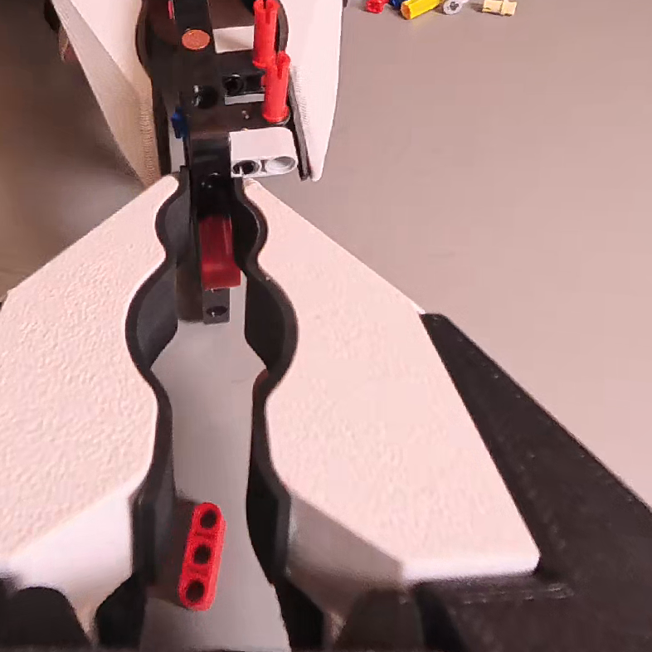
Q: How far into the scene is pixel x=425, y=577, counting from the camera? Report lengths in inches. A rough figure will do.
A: Approximately 3 in
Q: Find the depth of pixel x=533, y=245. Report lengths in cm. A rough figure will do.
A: Approximately 22 cm
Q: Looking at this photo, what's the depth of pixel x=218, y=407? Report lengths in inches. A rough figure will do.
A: Approximately 8 in
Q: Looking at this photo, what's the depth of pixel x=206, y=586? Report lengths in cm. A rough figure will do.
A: Approximately 16 cm
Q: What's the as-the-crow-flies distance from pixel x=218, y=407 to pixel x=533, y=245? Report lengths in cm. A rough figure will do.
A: Approximately 11 cm
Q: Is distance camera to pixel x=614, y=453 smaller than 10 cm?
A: No
